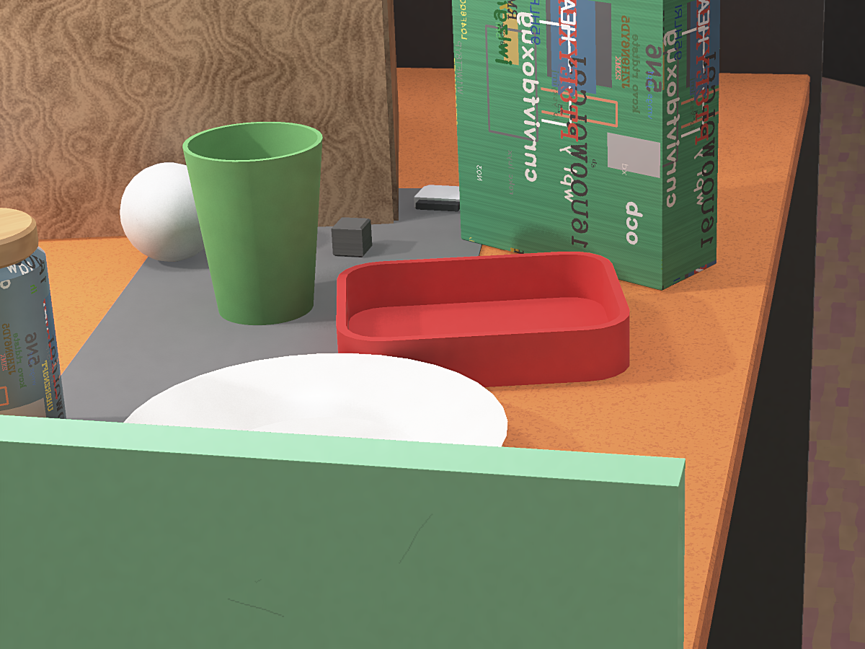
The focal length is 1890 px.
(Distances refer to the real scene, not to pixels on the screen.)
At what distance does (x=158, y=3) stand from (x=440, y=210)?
24.8 centimetres

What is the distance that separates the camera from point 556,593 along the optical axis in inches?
24.25

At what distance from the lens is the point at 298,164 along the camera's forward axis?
1.13 metres

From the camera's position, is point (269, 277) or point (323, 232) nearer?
point (269, 277)

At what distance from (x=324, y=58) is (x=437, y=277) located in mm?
209

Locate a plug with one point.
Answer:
[437, 198]

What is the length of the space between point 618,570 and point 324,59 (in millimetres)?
746

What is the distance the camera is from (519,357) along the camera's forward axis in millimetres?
1060

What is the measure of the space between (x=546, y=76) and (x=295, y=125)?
0.535 ft

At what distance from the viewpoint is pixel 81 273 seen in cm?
127.5

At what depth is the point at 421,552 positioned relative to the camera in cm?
62.2

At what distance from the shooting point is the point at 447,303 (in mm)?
1180

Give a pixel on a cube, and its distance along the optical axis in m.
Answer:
(352, 237), 1.270 m

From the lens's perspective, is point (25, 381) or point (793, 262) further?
point (793, 262)

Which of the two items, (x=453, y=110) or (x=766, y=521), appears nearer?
(x=453, y=110)

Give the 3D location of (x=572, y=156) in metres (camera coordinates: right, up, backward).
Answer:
(0.090, 0.108, -1.209)

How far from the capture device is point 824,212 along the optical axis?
402.7 cm

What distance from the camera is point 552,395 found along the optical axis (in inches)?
41.59

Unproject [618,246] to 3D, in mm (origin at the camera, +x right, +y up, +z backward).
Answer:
(119, 49, -1206)
